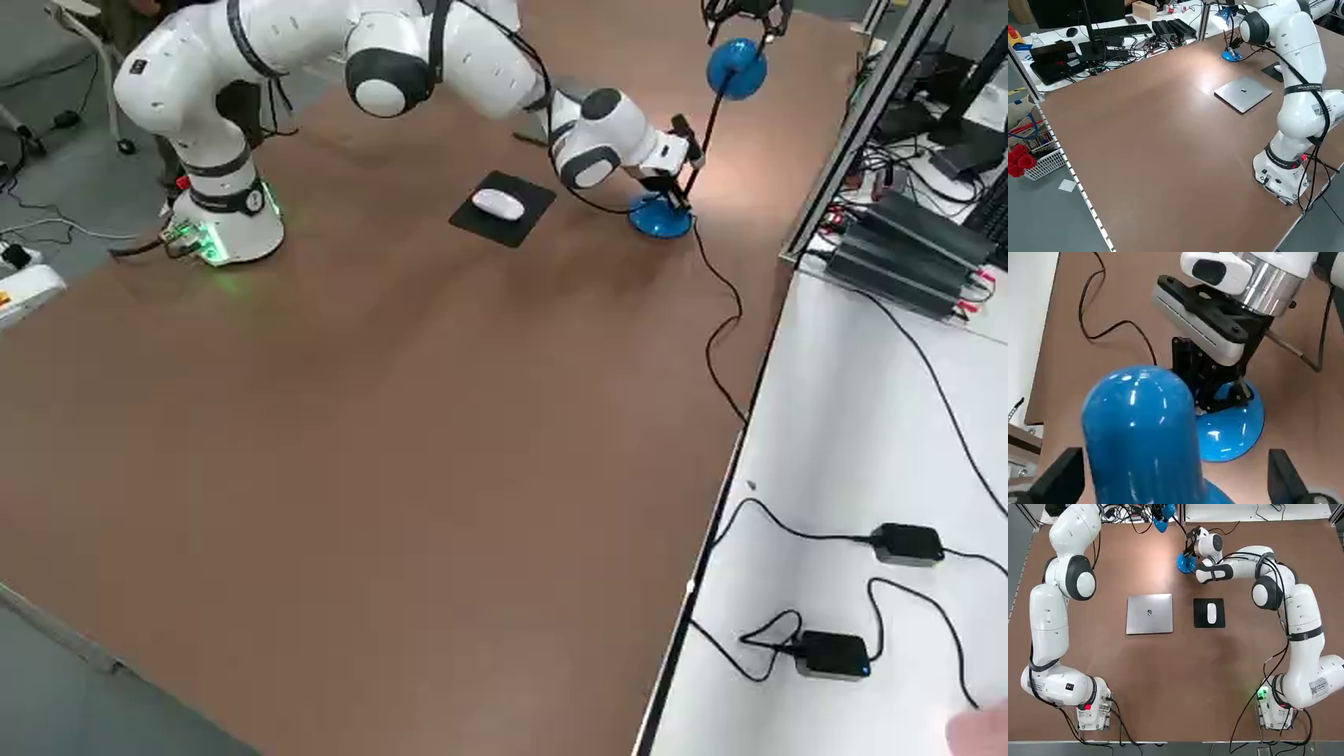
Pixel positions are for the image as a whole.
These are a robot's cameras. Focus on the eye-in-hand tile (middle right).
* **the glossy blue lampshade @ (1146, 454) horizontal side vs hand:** left
